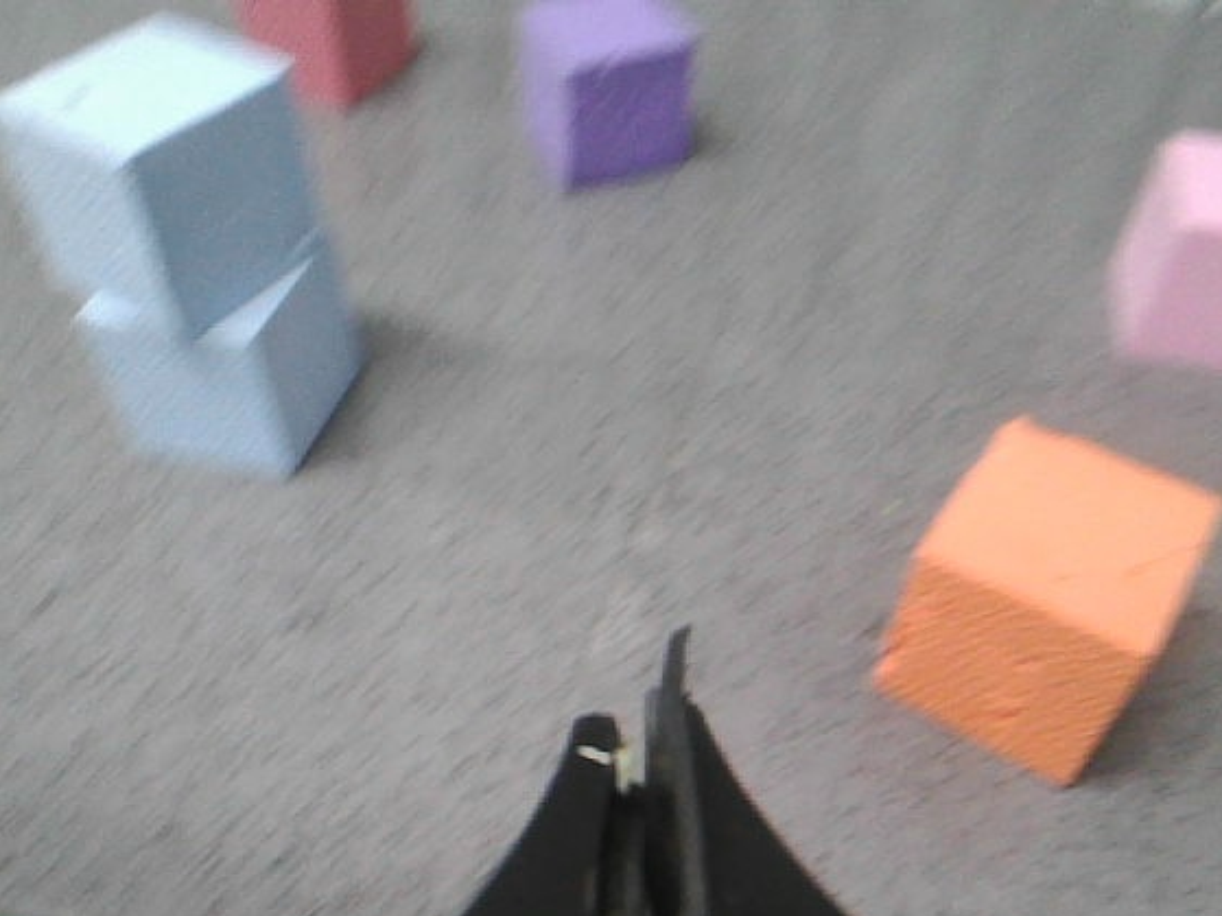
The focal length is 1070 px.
Query: In this frame rotated by 180 degrees, is the orange cube at <1052, 573> to the right or left of the red cube at <348, 44>?
Result: left
Query: If the image is rotated 180 degrees, which side of the orange cube at <1052, 573> does the red cube at <348, 44> end up on: right or left?
Result: right
